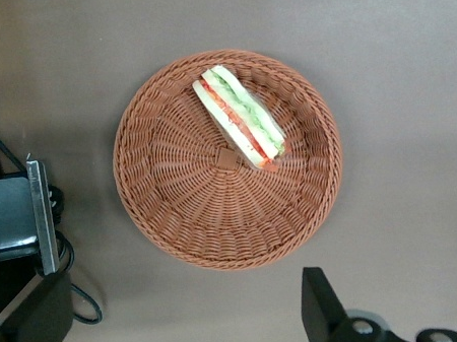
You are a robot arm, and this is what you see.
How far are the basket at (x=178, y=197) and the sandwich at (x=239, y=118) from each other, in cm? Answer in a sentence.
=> The estimated distance from the sandwich at (x=239, y=118) to the basket at (x=178, y=197) is 18 cm.
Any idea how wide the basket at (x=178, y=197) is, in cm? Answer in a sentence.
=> The width across the basket at (x=178, y=197) works out to 29 cm.
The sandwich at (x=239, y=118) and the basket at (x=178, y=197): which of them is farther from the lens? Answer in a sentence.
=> Between the sandwich at (x=239, y=118) and the basket at (x=178, y=197), the one lying at greater depth is the basket.
